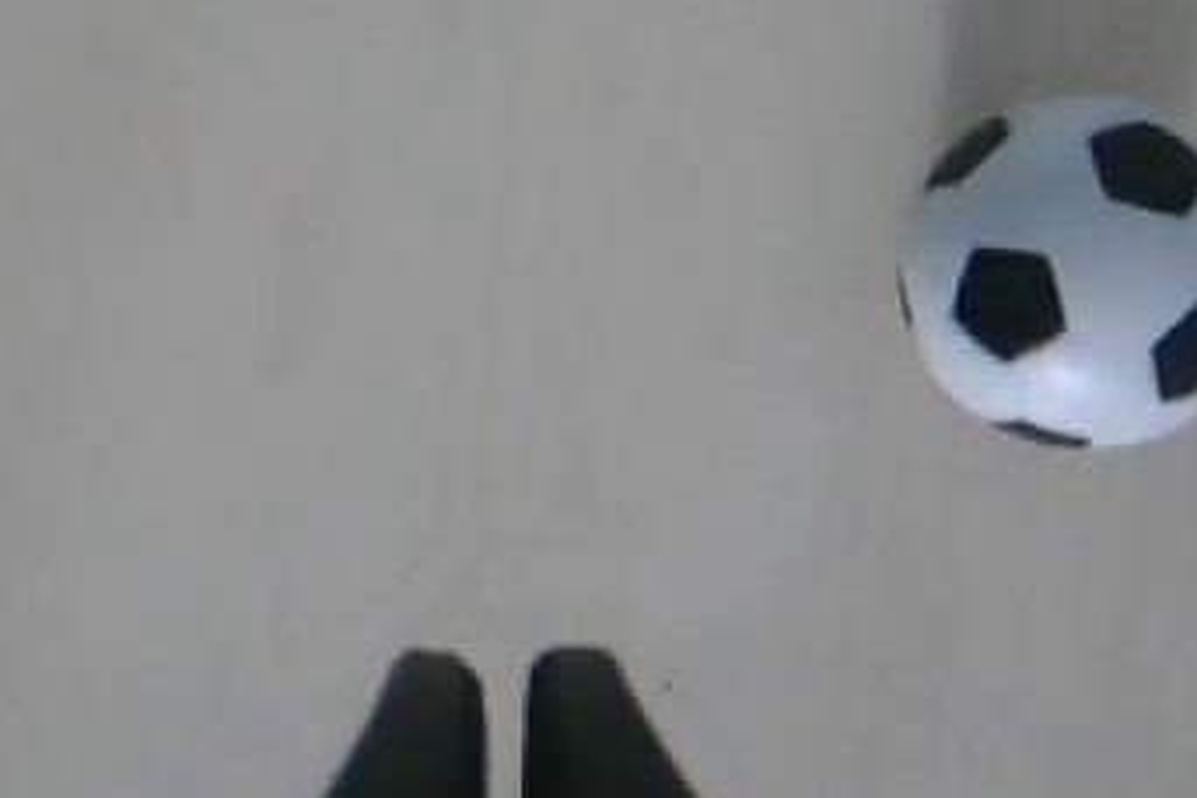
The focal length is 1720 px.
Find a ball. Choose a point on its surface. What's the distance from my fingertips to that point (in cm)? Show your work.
Where the fingertips would meet: at (519, 774), depth ≈ 12.0 cm
Ball: at (1086, 264), depth ≈ 15.8 cm
Ahead = object depth - fingertip depth = 15.8 - 12.0 = 3.8 cm
Right of the fingertips ≈ 5.2 cm
Down from the fingertips ≈ -3.7 cm
Distance = √(ahead² + right² + down²) = √(3.8² + 5.2² + (-3.7)²) = 7.4 cm
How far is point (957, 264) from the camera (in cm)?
16.6
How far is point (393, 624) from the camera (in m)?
0.192
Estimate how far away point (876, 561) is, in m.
0.196
